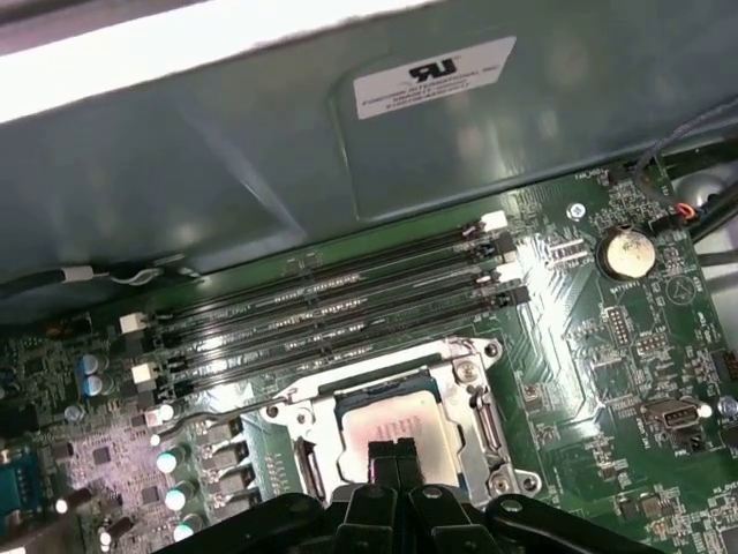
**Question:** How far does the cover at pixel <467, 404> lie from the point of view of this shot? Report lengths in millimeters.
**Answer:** 182 millimeters

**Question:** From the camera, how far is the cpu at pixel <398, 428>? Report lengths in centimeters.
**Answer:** 18 centimeters

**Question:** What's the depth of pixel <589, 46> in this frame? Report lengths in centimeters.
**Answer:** 9 centimeters

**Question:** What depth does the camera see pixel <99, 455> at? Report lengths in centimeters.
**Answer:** 19 centimeters

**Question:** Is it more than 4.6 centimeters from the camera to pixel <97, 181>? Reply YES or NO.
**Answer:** YES

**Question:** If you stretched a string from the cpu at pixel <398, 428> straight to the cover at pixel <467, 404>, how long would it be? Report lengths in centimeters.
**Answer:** 3 centimeters

